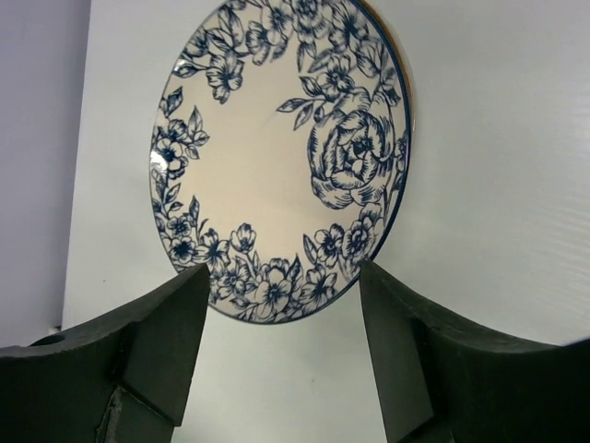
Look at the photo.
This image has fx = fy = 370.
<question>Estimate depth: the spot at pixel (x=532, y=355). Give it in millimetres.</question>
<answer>42 mm.</answer>
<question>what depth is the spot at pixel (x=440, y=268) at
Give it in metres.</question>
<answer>0.214 m.</answer>
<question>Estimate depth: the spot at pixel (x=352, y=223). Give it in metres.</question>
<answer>0.198 m.</answer>
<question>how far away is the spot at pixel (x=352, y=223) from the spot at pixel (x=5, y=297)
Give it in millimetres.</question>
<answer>540 mm.</answer>
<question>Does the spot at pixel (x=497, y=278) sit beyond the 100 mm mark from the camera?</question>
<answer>Yes.</answer>
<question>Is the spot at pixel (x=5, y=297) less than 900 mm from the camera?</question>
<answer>Yes.</answer>
